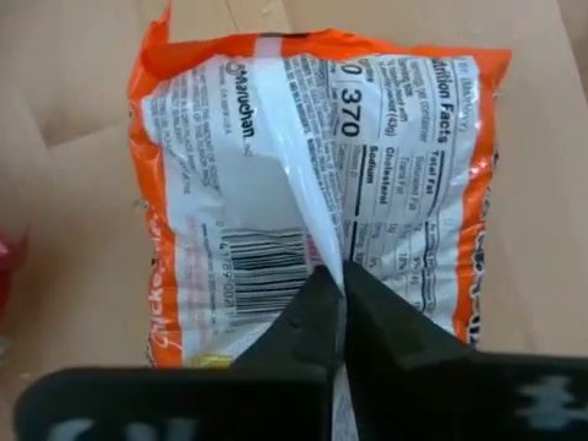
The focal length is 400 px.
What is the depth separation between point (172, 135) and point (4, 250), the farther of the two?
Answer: About 2.2 cm.
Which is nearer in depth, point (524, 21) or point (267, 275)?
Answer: Point (267, 275).
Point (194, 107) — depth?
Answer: About 9.9 cm.
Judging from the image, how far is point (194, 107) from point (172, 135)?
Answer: About 0.9 cm.
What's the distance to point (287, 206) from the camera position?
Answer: About 10.0 cm.
